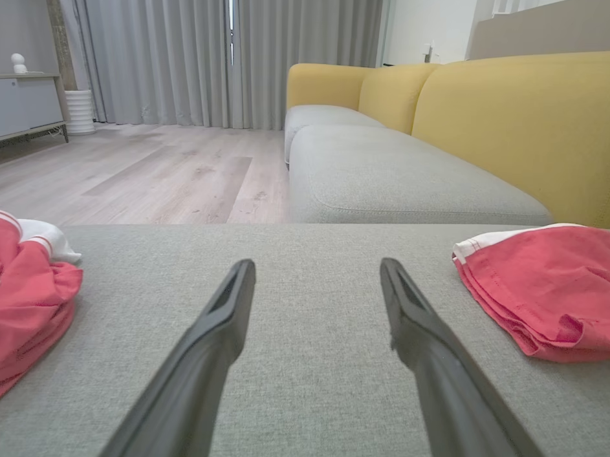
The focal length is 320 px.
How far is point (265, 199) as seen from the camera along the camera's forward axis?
5.182ft

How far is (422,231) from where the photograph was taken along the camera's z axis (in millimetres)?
426

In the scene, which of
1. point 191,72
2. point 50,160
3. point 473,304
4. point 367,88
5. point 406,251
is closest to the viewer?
point 473,304

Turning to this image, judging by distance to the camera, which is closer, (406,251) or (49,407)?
(49,407)

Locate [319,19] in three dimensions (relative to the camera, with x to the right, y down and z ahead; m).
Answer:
(0.146, -2.104, 3.235)

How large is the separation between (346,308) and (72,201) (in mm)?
1618

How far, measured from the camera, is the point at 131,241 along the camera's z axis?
376mm

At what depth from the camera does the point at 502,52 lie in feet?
4.65

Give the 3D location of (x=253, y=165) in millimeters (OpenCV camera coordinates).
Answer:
(-345, -425, 2165)

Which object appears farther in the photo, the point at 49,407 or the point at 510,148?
the point at 510,148

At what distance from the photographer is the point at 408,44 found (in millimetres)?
2508

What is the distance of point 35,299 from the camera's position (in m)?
0.21

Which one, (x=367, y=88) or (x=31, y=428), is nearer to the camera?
(x=31, y=428)

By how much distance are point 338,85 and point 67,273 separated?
8.983 feet

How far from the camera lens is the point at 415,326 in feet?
0.25

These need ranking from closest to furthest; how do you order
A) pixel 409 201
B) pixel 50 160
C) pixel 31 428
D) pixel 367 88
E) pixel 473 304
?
pixel 31 428 < pixel 473 304 < pixel 409 201 < pixel 50 160 < pixel 367 88

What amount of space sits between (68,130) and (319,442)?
3386 mm

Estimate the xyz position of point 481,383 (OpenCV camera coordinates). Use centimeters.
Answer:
(3.6, 3.1, 6.0)

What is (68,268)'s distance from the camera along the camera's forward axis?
26.3 cm

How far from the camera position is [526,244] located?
0.28 metres

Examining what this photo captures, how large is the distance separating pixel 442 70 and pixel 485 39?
0.38m

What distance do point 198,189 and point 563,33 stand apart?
5.469ft

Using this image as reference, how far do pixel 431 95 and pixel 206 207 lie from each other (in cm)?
113.8
